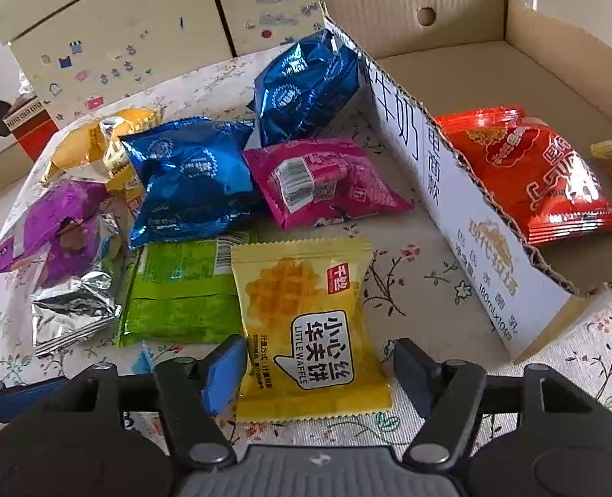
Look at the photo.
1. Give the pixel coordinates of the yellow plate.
I don't see a yellow plate.
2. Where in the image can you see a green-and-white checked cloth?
The camera can't see the green-and-white checked cloth from here.
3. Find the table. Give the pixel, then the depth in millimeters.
<423, 312>, 169 mm
